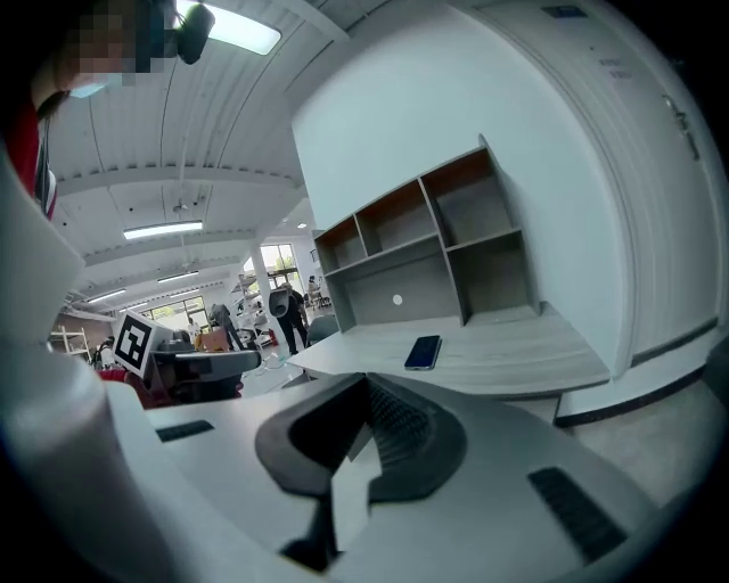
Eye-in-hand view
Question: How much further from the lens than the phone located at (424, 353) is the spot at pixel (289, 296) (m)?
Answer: 1.81 m

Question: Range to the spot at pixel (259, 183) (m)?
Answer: 1.96 m

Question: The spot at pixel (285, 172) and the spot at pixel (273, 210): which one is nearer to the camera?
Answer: the spot at pixel (285, 172)

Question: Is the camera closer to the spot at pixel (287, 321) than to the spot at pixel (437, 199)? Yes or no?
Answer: no

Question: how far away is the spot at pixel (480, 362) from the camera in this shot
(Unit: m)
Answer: 0.33 m

